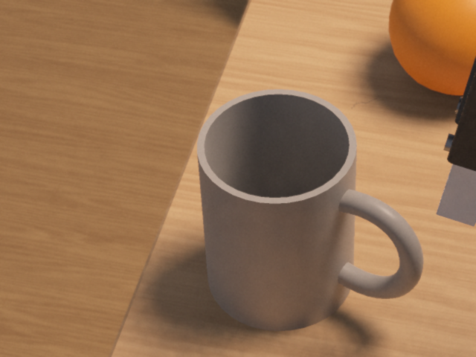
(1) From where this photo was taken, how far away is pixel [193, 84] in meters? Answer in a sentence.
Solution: Its depth is about 2.12 m.
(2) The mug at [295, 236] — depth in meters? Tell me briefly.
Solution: Around 0.62 m.
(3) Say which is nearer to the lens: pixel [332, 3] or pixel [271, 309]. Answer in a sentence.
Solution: Pixel [271, 309] is nearer the lens.
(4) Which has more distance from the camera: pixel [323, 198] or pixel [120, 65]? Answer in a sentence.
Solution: I think pixel [120, 65].
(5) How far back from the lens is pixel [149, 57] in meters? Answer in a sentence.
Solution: The camera is 2.16 m from pixel [149, 57].
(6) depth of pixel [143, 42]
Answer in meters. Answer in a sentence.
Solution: Pixel [143, 42] sits about 2.18 m away.
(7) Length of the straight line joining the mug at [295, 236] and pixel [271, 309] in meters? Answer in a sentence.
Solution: I'd say 0.05 m.
